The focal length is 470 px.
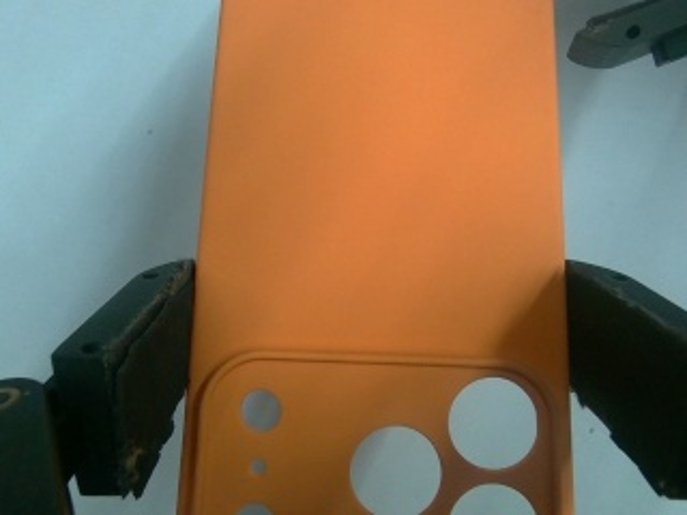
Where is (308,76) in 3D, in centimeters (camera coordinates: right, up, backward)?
(-0.7, 3.4, -8.7)

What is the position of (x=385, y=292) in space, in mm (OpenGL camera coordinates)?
(7, -6, -82)

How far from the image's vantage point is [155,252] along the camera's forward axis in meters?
0.16

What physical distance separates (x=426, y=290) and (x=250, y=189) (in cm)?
3.6

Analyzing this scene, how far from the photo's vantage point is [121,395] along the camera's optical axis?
0.06 meters

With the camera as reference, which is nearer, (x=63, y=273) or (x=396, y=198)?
(x=396, y=198)

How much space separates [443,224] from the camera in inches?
3.29

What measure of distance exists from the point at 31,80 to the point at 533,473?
0.642 feet

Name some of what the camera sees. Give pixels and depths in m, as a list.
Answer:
- orange phone case (378, 194): 0.084 m

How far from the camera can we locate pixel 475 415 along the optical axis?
0.524ft

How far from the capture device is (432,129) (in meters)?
0.09

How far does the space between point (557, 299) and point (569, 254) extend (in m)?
0.11

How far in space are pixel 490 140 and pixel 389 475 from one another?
0.374ft

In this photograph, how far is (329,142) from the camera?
0.09 meters

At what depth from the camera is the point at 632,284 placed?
77mm

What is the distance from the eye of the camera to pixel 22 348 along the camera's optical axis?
145mm

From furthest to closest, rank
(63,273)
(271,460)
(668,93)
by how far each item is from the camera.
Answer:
(668,93) → (63,273) → (271,460)
